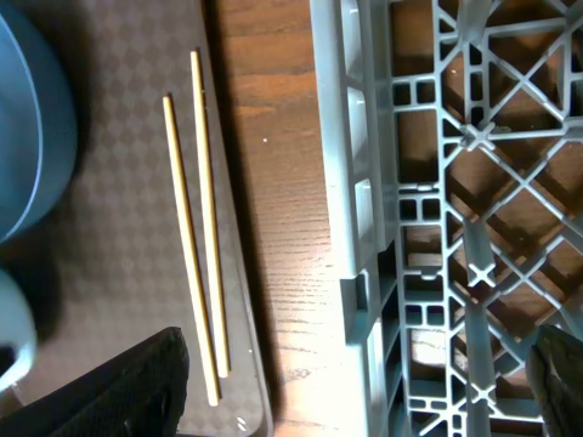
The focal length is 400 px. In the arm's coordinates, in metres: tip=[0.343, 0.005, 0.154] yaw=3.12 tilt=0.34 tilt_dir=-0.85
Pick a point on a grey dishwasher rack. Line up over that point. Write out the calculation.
Grey dishwasher rack: at (368, 182)
Spot straight below the gripper: (413, 227)
Error right in the image ≈ -0.016 m
Error up in the image ≈ 0.034 m
Image right, in the arm's axes = (cos(yaw), sin(yaw)) = (cos(3.12), sin(3.12)) = (-1.000, 0.022)
Image up, in the arm's axes = (-sin(yaw), cos(yaw)) = (-0.022, -1.000)
Move = error right * image right + error up * image up = -0.016 * (-1.000, 0.022) + 0.034 * (-0.022, -1.000) = (0.015, -0.034) m
Target = tip + move = (0.343, 0.005) + (0.015, -0.034) = (0.358, -0.029) m
Distance to move = sqrt(0.015^2 + (-0.034)^2) = 0.037 m
Already lined up (within 0.02 m)? 0.037 >= 0.02, so no
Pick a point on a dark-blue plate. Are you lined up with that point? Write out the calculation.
Dark-blue plate: at (17, 134)
Spot straight below the gripper: (413, 227)
Error right in the image ≈ -0.313 m
Error up in the image ≈ 0.057 m
Image right, in the arm's axes = (cos(yaw), sin(yaw)) = (cos(3.12), sin(3.12)) = (-1.000, 0.022)
Image up, in the arm's axes = (-sin(yaw), cos(yaw)) = (-0.022, -1.000)
Move = error right * image right + error up * image up = -0.313 * (-1.000, 0.022) + 0.057 * (-0.022, -1.000) = (0.312, -0.064) m
Target = tip + move = (0.343, 0.005) + (0.312, -0.064) = (0.655, -0.059) m
Distance to move = sqrt(0.312^2 + (-0.064)^2) = 0.318 m
Lined up (within 0.02 m)? 0.318 >= 0.02, so no
